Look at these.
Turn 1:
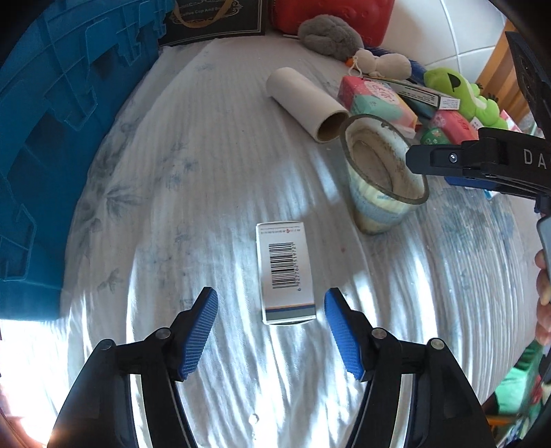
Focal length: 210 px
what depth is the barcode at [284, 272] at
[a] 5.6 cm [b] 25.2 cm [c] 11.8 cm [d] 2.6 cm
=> c
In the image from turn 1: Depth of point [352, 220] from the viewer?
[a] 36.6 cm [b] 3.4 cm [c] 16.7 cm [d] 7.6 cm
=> c
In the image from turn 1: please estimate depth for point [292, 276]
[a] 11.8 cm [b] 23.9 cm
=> a
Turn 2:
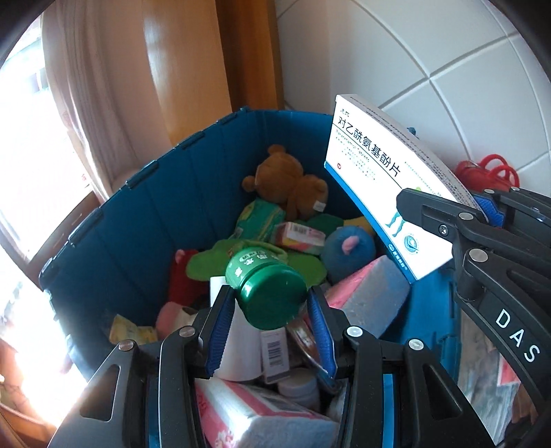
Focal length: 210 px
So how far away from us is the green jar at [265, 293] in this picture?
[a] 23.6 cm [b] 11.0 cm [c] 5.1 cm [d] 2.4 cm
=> b
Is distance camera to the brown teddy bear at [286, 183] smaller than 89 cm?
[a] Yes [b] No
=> a
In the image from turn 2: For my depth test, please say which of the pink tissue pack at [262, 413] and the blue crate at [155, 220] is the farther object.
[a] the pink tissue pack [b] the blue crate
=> b
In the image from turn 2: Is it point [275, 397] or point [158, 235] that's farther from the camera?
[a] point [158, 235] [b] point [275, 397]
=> a
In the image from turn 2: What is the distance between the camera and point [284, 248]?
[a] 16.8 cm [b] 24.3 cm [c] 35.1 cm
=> c
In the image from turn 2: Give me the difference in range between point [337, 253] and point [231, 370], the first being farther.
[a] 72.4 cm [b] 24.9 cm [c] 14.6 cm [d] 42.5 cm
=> c
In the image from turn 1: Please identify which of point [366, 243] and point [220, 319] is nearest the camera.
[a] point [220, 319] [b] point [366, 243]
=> a
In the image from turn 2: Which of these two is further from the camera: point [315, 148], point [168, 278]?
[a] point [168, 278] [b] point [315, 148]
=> b
